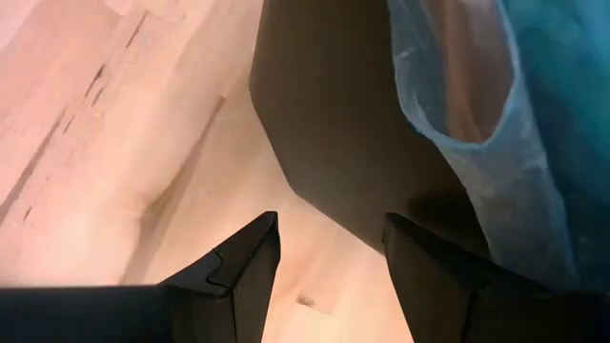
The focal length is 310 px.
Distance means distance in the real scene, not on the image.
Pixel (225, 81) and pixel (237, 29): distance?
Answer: 4.5 centimeters
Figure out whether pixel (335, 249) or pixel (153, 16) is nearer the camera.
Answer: Pretty sure it's pixel (153, 16).
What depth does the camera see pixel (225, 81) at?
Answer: Roughly 24.7 centimeters from the viewpoint.
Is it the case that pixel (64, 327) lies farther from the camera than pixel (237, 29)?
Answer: No.
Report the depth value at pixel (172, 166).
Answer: Estimated at 23.4 centimeters.
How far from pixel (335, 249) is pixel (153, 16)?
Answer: Roughly 24.1 centimeters in a straight line.
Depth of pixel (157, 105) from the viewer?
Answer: Looks like 22.9 centimeters.
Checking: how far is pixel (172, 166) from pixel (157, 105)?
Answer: Straight line: 4.7 centimeters.
